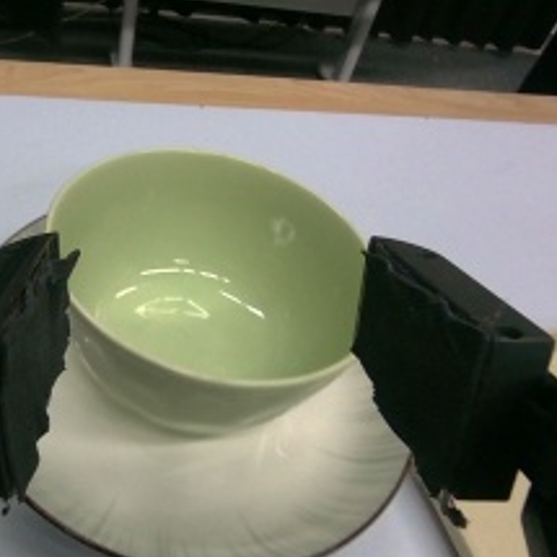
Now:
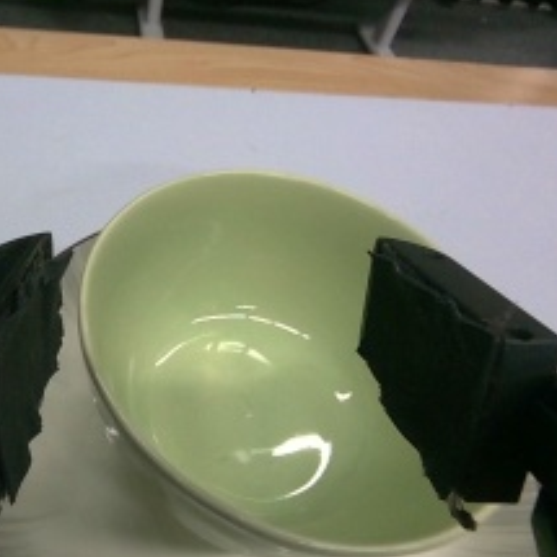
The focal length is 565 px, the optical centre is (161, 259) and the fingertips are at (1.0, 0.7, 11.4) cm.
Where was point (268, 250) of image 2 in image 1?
[200, 213]
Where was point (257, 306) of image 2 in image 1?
[191, 261]
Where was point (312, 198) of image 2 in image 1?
[243, 174]
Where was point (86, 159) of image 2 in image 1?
[56, 161]
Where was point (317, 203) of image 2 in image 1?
[247, 179]
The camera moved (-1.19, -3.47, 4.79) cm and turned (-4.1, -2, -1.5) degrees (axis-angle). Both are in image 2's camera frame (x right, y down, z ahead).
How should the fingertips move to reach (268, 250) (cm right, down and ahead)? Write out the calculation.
Match in image 1: (200, 213)
Lens distortion: small
Without the rotation = (200, 213) rotated by (4.1, 2, 1.5) degrees = (222, 173)
Disparity in y = 173 - 250 = -77 px
Pixels from centre = 173 - 259 = -86 px
Depth = (focal length × move down - pixels from centre × move ahead) / disparity = (565 × (-3.47) - (-86) × 4.79) / (-77) = (-1960.55 - (-411.94)) / (-77) = -1548.61 / (-77) = 20.1 cm
Right of the camera = (x - centre x) × depth / focal length = (268 - 161) × 20.1 / 565 = 3.8 cm
Down from the camera = (y - centre y) × depth / focal length = (250 - 259) × 20.1 / 565 = -0.3 cm
From the fingertips = (right, down, depth) - fingertips = (3.8, -0.3, 20.1) - (1.0, 0.7, 11.4) = (2.8, -1.0, 8.7) cm
Between the fingers? no
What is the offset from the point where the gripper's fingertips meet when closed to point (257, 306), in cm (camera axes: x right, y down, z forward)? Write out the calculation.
Match in image 1: (191, 261)
Lens distortion: small
Without the rotation = (191, 261) rotated by (4.1, 2, 1.5) degrees = (211, 222)
Disparity in y = 222 - 306 = -84 px
Pixels from centre = 222 - 259 = -37 px
Depth = (focal length × move down - pixels from centre × move ahead) / disparity = (565 × (-3.47) - (-37) × 4.79) / (-84) = (-1960.55 - (-177.23)) / (-84) = -1783.32 / (-84) = 21.2 cm
Right of the camera = (x - centre x) × depth / focal length = (257 - 161) × 21.2 / 565 = 3.6 cm
Down from the camera = (y - centre y) × depth / focal length = (306 - 259) × 21.2 / 565 = 1.8 cm
From the fingertips = (right, down, depth) - fingertips = (3.6, 1.8, 21.2) - (1.0, 0.7, 11.4) = (2.6, 1.1, 9.8) cm
Between the fingers? no
